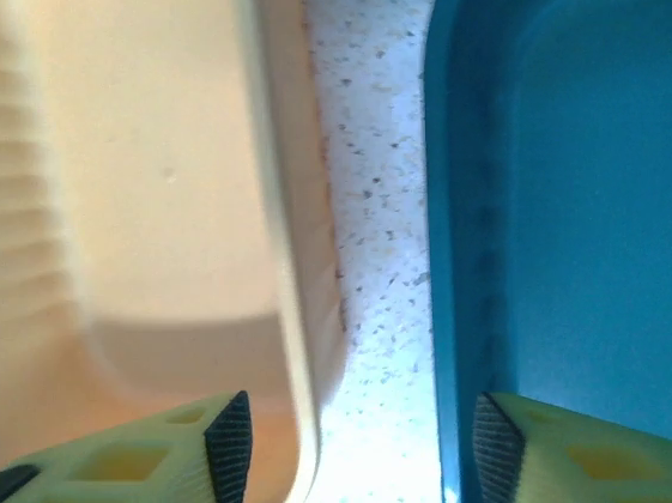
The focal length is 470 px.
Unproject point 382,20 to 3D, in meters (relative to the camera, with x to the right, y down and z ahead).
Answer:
(0.016, -0.080, 0.161)

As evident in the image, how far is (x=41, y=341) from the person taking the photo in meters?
0.220

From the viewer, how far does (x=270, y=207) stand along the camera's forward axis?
0.119 metres

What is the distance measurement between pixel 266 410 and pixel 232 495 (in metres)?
0.133

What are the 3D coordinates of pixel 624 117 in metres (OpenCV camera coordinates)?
(0.090, -0.042, 0.141)

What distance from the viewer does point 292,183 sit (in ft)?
0.412

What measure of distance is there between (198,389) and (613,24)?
220mm

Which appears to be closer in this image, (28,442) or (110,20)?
(110,20)

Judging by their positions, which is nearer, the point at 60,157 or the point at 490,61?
the point at 490,61

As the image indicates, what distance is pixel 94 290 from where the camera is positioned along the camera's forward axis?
0.228 m

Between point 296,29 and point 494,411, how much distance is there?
0.428 feet

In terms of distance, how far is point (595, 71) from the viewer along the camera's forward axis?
14.1 centimetres

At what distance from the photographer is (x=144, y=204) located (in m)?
0.209

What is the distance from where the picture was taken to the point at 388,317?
0.186 m

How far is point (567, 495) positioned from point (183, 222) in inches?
7.14

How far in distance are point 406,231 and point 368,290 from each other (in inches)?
1.12

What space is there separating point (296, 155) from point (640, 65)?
0.355 ft

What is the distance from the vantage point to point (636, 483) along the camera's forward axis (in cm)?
5.7

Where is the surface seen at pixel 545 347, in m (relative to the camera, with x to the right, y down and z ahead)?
(0.075, 0.035, 0.166)

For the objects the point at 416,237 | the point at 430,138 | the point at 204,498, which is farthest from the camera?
the point at 416,237

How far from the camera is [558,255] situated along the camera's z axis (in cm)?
15.7

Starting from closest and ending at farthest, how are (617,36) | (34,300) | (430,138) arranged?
(430,138)
(617,36)
(34,300)

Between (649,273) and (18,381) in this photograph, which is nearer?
(649,273)
